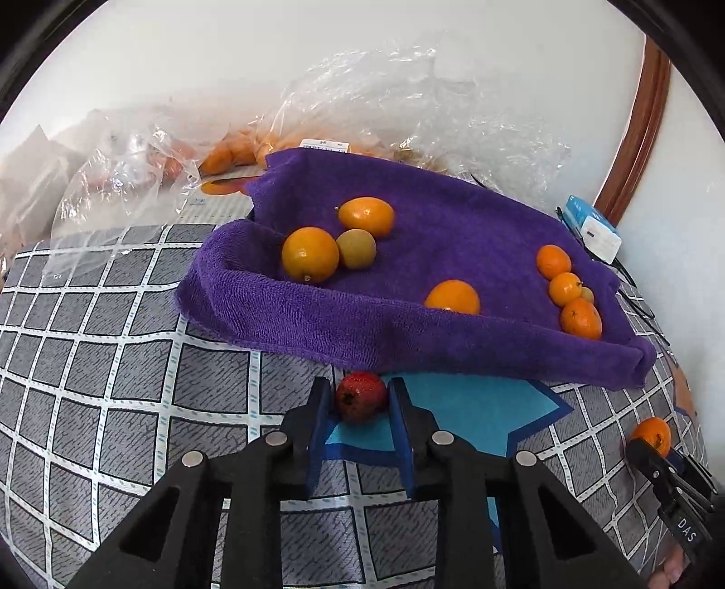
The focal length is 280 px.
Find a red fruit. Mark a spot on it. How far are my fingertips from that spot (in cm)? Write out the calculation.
Where the fingertips would meet: pixel (357, 387), depth ≈ 13.1 cm
Red fruit: pixel (361, 395), depth ≈ 11.2 cm
Forward = object depth − fingertip depth = 11.2 − 13.1 = -1.9 cm
Right of the fingertips ≈ 0.2 cm
Down from the fingertips ≈ -0.1 cm
Straight-line distance = √(forward² + right² + down²) = √((-1.9)² + 0.2² + (-0.1)²) = 1.9 cm
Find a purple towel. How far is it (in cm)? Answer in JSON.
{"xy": [366, 320], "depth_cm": 11.7}
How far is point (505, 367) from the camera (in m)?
0.141
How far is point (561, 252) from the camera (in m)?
0.217
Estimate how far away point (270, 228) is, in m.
0.158
